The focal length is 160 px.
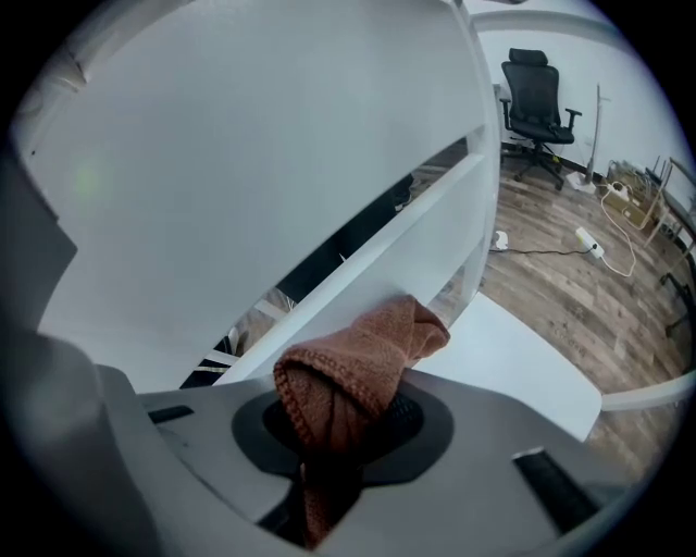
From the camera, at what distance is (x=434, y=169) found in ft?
4.24

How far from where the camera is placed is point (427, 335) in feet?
0.36

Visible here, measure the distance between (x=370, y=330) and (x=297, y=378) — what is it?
0.157 feet

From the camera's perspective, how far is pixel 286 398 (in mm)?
61

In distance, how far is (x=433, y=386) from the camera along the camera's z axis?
6.5cm

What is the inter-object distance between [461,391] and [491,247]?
0.98 m

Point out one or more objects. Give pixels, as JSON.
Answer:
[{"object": "brown cloth", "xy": [358, 358]}]

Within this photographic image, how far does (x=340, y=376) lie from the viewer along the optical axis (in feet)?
0.20

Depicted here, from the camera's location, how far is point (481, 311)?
265 millimetres

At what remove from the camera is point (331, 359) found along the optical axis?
0.212 ft

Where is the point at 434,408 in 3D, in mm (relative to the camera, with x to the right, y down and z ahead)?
(35, 53, 51)

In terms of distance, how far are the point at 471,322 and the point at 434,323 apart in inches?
9.17

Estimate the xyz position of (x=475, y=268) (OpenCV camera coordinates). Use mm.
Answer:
(199, -13, 215)

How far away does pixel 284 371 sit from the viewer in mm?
66
